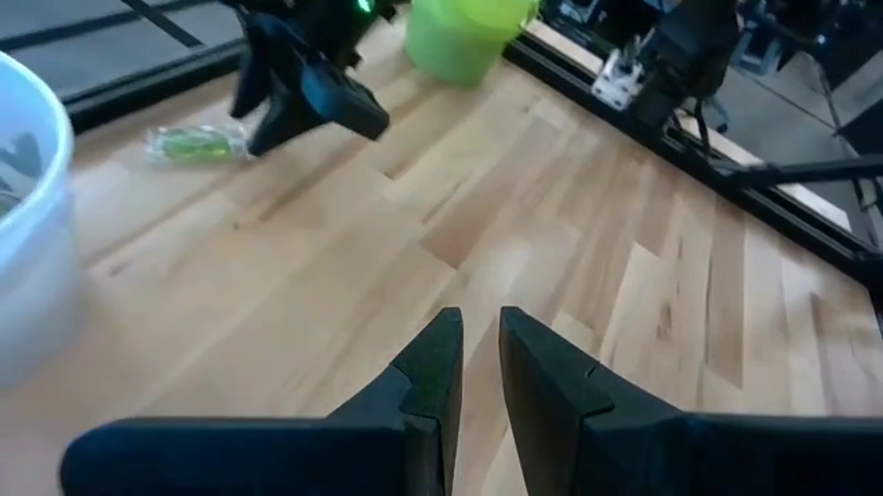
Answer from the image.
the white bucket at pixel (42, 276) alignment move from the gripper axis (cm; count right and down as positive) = -19, 2
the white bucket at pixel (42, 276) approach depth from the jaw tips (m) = 0.08
